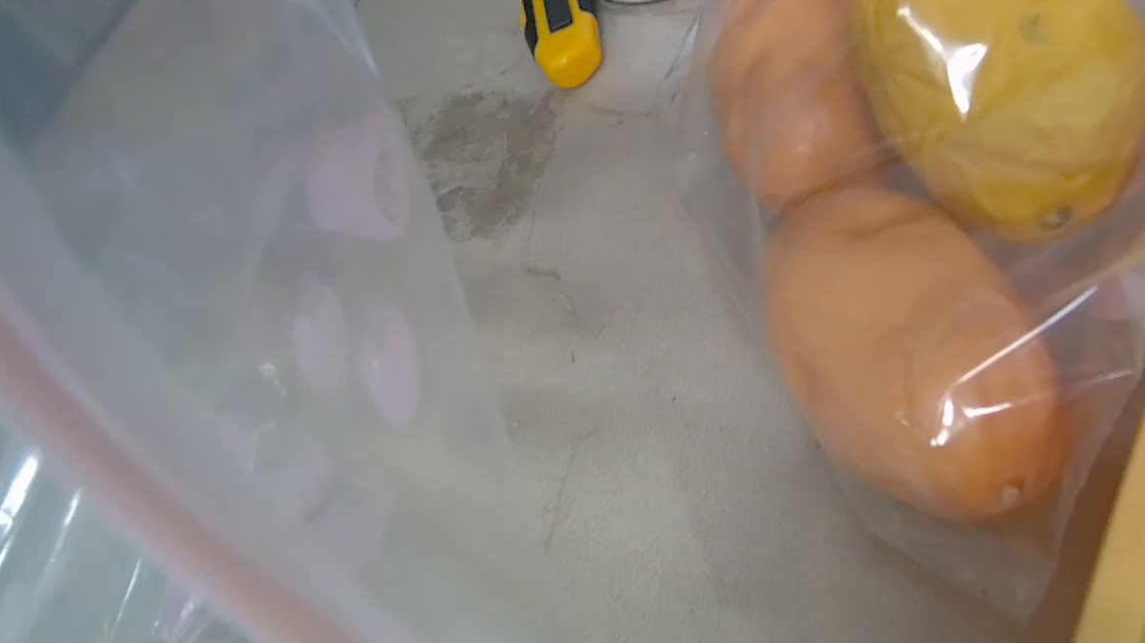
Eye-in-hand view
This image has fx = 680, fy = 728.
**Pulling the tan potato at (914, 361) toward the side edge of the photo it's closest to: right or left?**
Right.

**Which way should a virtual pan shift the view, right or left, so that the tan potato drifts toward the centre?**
Right.

